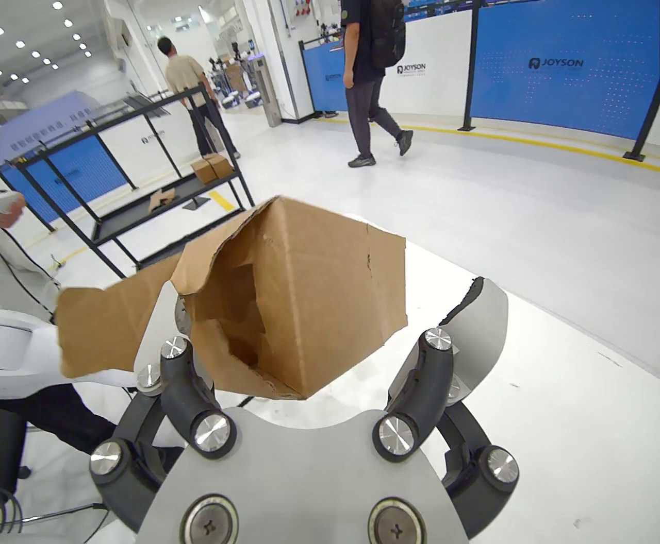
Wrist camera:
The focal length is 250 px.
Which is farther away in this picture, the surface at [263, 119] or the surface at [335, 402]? The surface at [263, 119].
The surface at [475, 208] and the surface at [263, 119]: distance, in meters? 4.24 metres.
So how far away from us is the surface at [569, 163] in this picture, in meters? 1.64 metres.
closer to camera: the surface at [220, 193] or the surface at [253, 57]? The surface at [220, 193].
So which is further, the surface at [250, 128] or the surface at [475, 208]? The surface at [250, 128].
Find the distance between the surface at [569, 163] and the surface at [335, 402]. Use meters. 2.50 metres.
